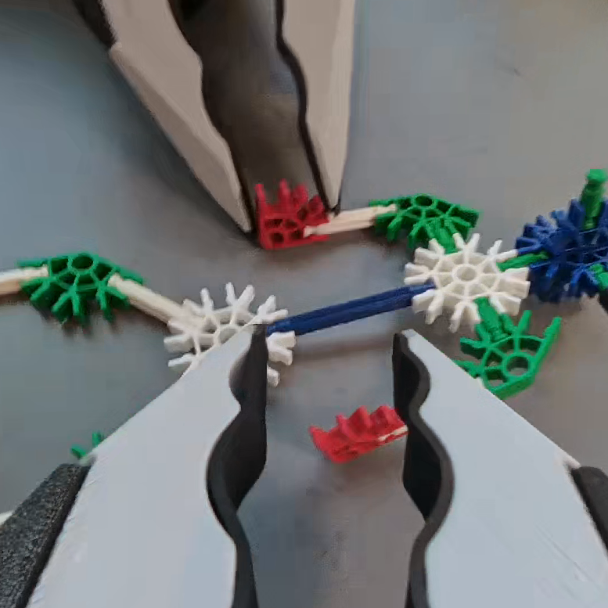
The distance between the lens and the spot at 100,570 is 2.9 in.
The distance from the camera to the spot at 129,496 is 3.4 in.
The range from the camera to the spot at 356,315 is 7.6 in.
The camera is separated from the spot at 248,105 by 10.0 in.
